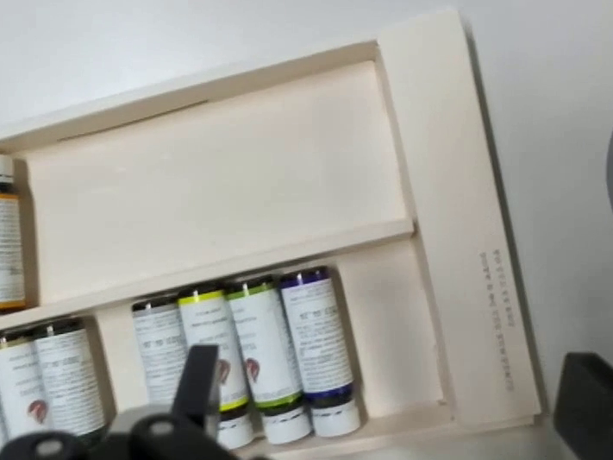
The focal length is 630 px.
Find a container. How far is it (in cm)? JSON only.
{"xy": [253, 298], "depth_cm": 29.9}
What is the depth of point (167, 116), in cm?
32.2
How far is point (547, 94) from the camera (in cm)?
29.7
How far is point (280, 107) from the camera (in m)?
0.314
